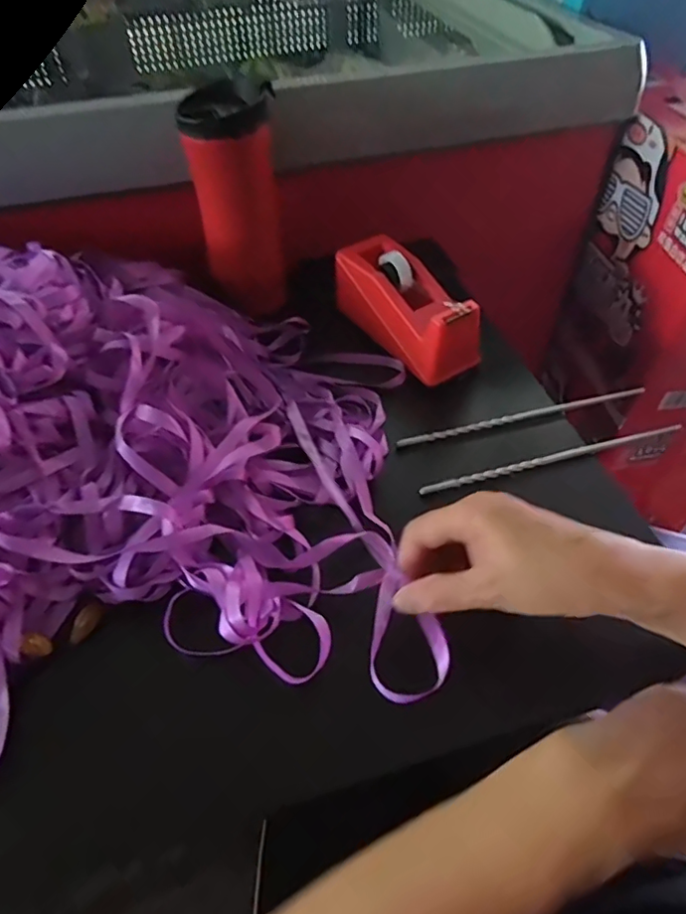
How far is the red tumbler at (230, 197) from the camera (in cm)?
51.7
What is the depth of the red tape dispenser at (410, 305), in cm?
50.6
